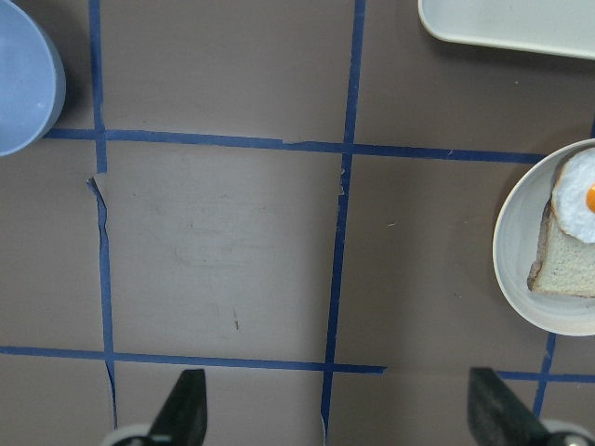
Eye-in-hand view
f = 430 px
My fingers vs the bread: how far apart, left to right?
25.1 centimetres to the right, approximately.
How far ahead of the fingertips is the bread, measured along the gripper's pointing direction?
That'd be 26.8 centimetres.
